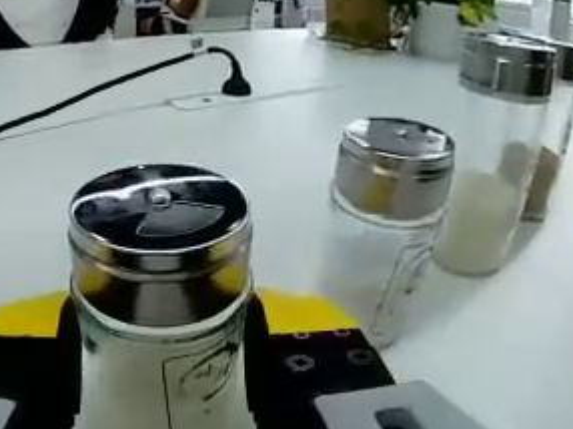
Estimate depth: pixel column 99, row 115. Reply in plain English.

That's 39.1 centimeters.

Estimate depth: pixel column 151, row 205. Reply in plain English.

That's 8.9 centimeters.

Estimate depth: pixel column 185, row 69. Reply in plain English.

That's 60.8 centimeters.

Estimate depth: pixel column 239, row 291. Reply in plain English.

That's 9.7 centimeters.

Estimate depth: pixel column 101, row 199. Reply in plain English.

That's 8.7 centimeters.

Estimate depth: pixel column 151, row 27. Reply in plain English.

That's 260.6 centimeters.

